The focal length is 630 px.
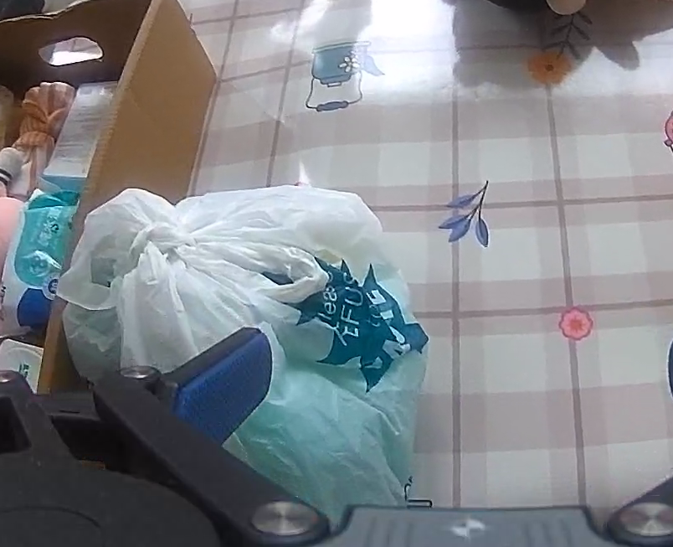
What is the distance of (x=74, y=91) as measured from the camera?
0.586 metres

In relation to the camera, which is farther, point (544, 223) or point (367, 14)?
point (367, 14)

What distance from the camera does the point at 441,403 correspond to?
40.3 centimetres

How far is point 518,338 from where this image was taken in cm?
40.5

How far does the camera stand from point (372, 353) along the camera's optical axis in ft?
1.073

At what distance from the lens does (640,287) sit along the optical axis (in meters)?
0.394

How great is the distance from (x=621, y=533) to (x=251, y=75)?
554mm

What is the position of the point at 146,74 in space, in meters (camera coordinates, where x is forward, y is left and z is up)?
(0.453, 0.151, 0.147)

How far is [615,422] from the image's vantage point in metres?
0.366

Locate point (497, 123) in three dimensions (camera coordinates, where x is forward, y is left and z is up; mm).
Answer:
(471, -125, 117)

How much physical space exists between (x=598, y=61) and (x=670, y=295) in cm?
21.1

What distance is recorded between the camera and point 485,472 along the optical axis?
14.84 inches

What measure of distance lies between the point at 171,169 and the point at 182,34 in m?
0.116

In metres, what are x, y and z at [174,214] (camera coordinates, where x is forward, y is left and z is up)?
(0.343, 0.091, 0.031)

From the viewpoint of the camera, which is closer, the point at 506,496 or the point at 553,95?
the point at 506,496

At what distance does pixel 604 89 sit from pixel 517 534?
1.558 ft

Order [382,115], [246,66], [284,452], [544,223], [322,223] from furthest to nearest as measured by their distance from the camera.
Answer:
[246,66] → [382,115] → [544,223] → [322,223] → [284,452]

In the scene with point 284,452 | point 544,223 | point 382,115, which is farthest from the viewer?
point 382,115

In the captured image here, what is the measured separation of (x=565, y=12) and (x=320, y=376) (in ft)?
1.157

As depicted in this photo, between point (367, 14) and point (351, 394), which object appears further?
point (367, 14)

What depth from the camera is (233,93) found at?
1.836ft

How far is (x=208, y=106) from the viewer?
56.1 cm

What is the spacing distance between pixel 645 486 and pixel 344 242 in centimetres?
24.1
